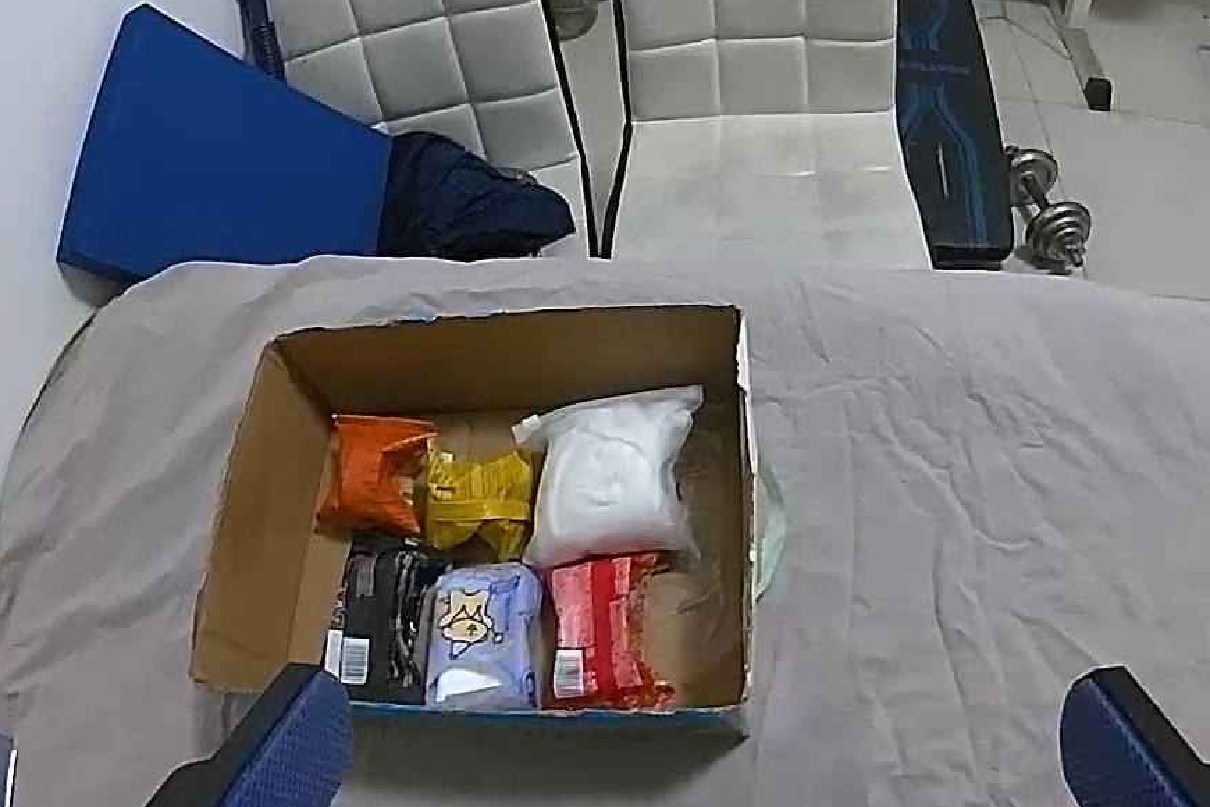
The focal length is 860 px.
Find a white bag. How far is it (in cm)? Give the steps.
Pixel: (609, 477)
Edge pixels: (606, 398), (622, 553)
Size in the image = sqrt((622 - 606)^2 + (553 - 398)^2) = 156 px
Actual size: about 10.3 cm
Distance from the camera = focal length * actual size / size in the image = 860 * 10.3 / 156 = 56.8 cm
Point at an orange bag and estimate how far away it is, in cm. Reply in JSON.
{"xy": [377, 470], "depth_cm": 55.5}
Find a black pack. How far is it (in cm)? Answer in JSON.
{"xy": [384, 610], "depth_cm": 53.2}
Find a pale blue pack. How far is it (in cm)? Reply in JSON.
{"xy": [477, 630], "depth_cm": 51.1}
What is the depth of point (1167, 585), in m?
0.53
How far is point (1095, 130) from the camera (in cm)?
178.9
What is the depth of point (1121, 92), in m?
1.86
